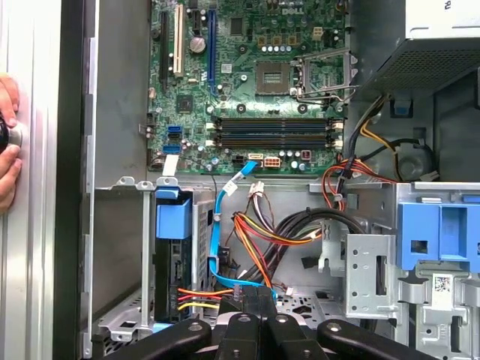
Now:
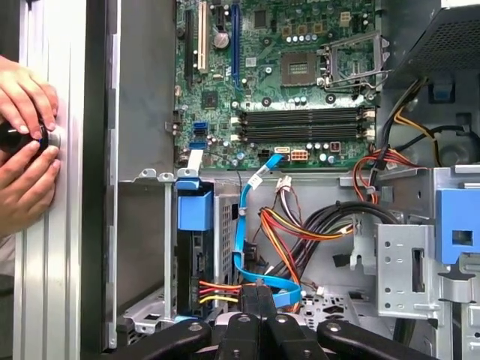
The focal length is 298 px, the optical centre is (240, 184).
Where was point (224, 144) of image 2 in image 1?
[199, 149]
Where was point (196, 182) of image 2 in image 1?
[176, 191]
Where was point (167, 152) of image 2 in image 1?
[140, 155]
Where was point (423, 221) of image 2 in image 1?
[386, 230]
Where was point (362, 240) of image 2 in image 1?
[330, 244]
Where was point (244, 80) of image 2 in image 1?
[219, 86]
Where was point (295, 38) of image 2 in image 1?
[270, 48]
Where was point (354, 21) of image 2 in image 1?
[326, 36]
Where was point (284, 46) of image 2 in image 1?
[259, 55]
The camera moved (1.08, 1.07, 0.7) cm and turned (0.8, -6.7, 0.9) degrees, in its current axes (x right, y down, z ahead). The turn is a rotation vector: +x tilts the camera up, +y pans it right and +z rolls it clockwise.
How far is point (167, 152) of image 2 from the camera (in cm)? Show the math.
In image 1: (140, 155)
Lens distortion: small
Corrected for the turn = (140, 155) rotated by (-0.8, 6.7, -0.9) degrees = (177, 161)
Shift in x = 177 - 167 = 10 px
Pixels from centre = 177 - 240 = -63 px
Depth = (focal length * move right - pixels from centre * move ahead) / shift = (298 * 1.08 - (-63) * 0.7) / 10 = (321.84 - (-44.1)) / 10 = 365.94 / 10 = 36.6 cm
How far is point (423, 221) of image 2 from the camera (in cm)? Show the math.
In image 1: (386, 230)
Lens distortion: small
Corrected for the turn = (386, 230) rotated by (-0.8, 6.7, -0.9) degrees = (433, 235)
Shift in y = 235 - 221 = 14 px
Pixels from centre = 235 - 184 = 51 px
Depth = (focal length * move down - pixels from centre * move ahead) / shift = (298 * 1.07 - 51 * 0.7) / 14 = (318.86 - 35.7) / 14 = 283.16 / 14 = 20.2 cm
